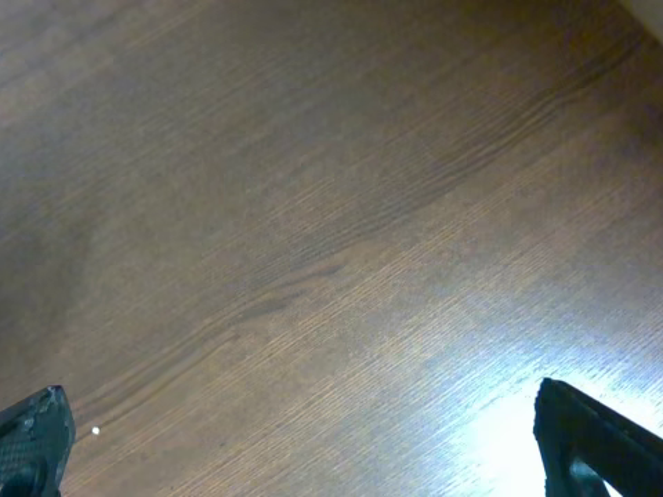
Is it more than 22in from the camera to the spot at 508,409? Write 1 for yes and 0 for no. 0
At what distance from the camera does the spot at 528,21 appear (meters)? Around 0.441m
